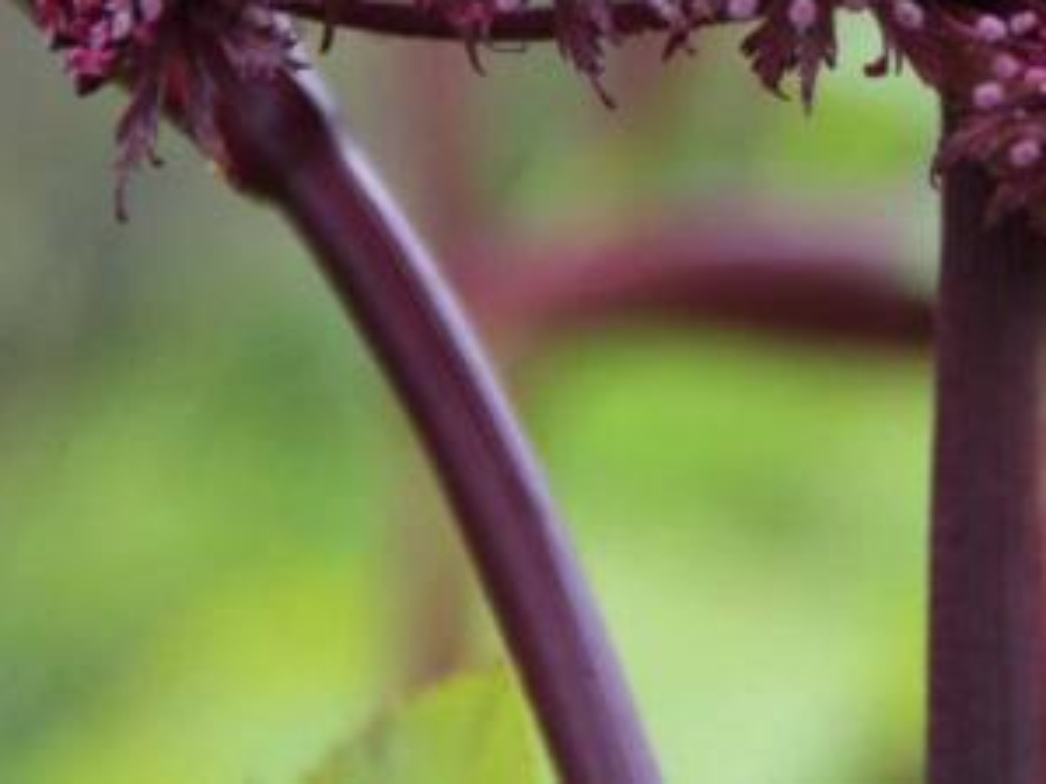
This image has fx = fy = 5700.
Q: What is the depth separation between the spot at (872, 250) and the spot at (760, 407), the farther of the two?
A: ~24.2 cm.
Q: Which is more close to camera, the thick purple stem seen at (446, 421) or the out-of-focus stem seen at (704, 285)?
A: The thick purple stem.
Q: What is the Euclidean distance between the out-of-focus stem seen at (704, 285) and the thick purple stem seen at (446, 421)?
A: ~24.2 cm.
Q: Find the depth of the spot at (260, 113).
A: ~36.4 cm.
